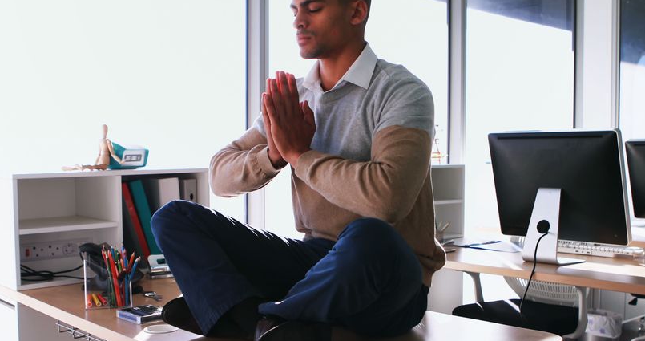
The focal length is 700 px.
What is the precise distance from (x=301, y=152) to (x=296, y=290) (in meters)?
0.37

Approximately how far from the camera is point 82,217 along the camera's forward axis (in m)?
2.61

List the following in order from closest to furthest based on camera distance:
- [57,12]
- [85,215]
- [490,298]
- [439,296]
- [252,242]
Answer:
[252,242] < [85,215] < [57,12] < [439,296] < [490,298]

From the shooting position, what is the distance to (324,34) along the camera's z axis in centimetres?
173

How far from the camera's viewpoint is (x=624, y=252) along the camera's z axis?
293 cm

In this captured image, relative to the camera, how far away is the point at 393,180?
1.46 m

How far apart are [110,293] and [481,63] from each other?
3.85 metres

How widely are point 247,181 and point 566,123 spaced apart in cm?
493

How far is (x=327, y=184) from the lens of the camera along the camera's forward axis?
1.51 meters

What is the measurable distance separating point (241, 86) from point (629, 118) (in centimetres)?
349

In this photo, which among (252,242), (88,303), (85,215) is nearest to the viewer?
(252,242)

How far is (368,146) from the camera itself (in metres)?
1.70

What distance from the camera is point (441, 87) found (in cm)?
500

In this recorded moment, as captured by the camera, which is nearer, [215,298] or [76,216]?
[215,298]

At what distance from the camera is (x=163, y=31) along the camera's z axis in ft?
11.3

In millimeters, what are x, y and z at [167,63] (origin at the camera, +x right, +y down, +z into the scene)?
(-769, -529, 3463)

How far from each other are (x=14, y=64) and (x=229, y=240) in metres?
1.90

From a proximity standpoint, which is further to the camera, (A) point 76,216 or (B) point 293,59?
(B) point 293,59

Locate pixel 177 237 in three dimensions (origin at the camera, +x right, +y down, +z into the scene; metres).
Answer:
(-0.30, 0.14, 1.46)

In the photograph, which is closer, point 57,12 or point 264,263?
point 264,263

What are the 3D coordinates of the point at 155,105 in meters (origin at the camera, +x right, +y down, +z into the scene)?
(-0.82, -0.32, 3.41)

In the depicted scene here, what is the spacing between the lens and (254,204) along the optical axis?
3.82 m

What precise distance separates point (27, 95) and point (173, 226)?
6.03ft
